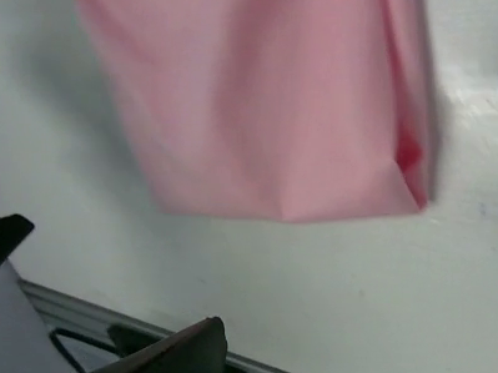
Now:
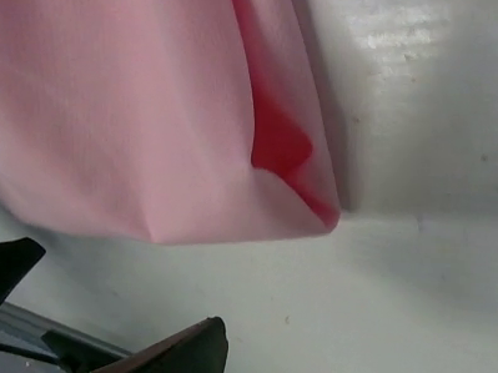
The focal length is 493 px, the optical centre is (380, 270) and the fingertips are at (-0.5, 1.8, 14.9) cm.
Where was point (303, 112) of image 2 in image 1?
[419, 129]
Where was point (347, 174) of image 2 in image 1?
[434, 173]
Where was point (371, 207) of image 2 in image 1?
[446, 198]
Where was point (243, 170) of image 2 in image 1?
[388, 163]
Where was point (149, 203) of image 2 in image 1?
[290, 188]
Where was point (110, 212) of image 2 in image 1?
[260, 198]
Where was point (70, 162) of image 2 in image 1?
[244, 159]
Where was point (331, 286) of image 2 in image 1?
[404, 261]
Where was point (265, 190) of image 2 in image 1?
[391, 176]
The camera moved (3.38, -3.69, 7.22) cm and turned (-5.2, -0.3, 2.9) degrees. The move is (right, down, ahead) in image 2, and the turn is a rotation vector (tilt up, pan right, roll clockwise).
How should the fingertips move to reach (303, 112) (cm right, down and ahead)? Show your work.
Match in image 1: (419, 129)
Lens distortion: small
With the camera's turn undone = (419, 129) rotated by (5.2, 0.3, -2.9) degrees = (414, 77)
Disparity in x = 414 − 303 = 111 px
Pixels from centre = 414 − 380 = 34 px
Depth = (focal length × move right − pixels from centre × move ahead) / disparity = (493 × 3.38 − 34 × 7.22) / 111 = (1666.34 − 245.48) / 111 = 1420.86 / 111 = 12.8 cm
Right of the camera = (x − centre x) × depth / focal length = (303 − 380) × 12.8 / 493 = -2.0 cm
Down from the camera = (y − centre y) × depth / focal length = (112 − 270) × 12.8 / 493 = -4.1 cm
Offset = (right, down, depth) − fingertips = (-2.0, -4.1, 12.8) − (-0.5, 1.8, 14.9) = (-1.5, -5.9, -2.1) cm
Between the fingers? no
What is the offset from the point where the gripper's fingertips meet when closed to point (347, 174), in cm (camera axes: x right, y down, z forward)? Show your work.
Match in image 1: (434, 173)
Lens distortion: small
With the camera's turn undone = (434, 173) rotated by (5.2, 0.3, -2.9) degrees = (432, 123)
Disparity in x = 432 − 347 = 85 px
Pixels from centre = 432 − 380 = 52 px
Depth = (focal length × move right − pixels from centre × move ahead) / disparity = (493 × 3.38 − 52 × 7.22) / 85 = (1666.34 − 375.44) / 85 = 1290.9 / 85 = 15.2 cm
Right of the camera = (x − centre x) × depth / focal length = (347 − 380) × 15.2 / 493 = -1.0 cm
Down from the camera = (y − centre y) × depth / focal length = (174 − 270) × 15.2 / 493 = -3.0 cm
Offset = (right, down, depth) − fingertips = (-1.0, -3.0, 15.2) − (-0.5, 1.8, 14.9) = (-0.5, -4.8, 0.3) cm
Between the fingers? no
